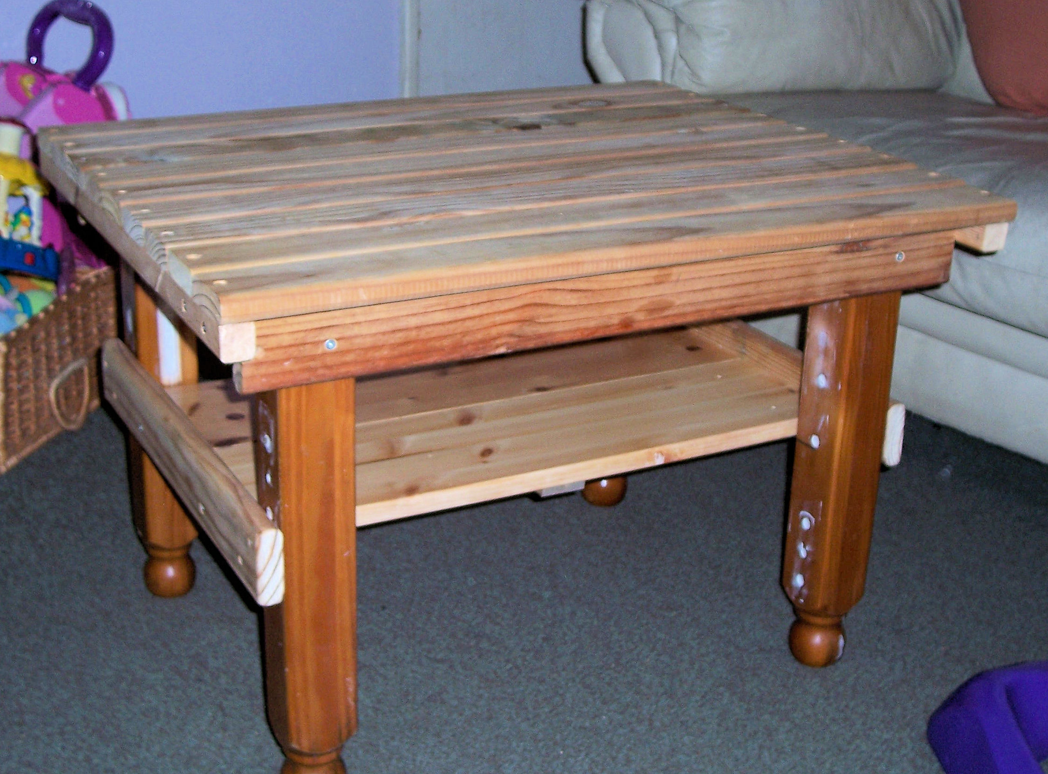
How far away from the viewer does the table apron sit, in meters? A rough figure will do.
About 1.7 meters.

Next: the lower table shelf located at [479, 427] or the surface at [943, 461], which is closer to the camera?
The lower table shelf located at [479, 427] is nearer.

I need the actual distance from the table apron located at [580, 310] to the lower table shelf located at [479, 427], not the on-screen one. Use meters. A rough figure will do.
0.3 meters or so.

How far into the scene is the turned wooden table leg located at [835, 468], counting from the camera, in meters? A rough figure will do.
Roughly 1.9 meters.

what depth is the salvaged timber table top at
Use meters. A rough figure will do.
That's 1.7 meters.

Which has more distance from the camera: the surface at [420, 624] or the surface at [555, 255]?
The surface at [420, 624] sits farther back.

